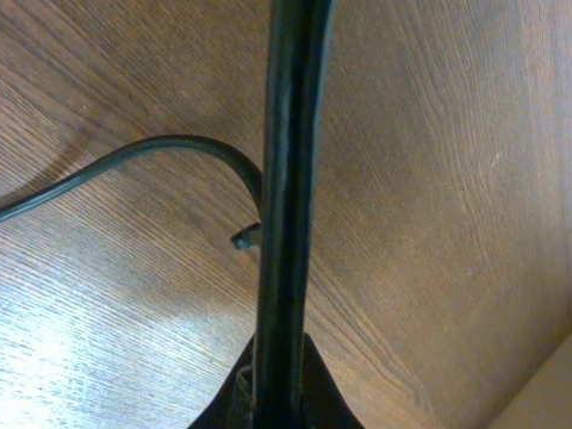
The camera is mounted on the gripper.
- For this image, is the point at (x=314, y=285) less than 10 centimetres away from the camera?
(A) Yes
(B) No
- B
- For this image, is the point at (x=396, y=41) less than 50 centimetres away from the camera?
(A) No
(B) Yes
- B
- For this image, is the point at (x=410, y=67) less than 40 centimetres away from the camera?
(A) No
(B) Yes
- B
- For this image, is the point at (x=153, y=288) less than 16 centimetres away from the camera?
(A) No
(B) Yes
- A
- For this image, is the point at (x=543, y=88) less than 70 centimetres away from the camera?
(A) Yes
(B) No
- A
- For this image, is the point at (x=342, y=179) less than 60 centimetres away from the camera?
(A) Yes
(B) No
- A
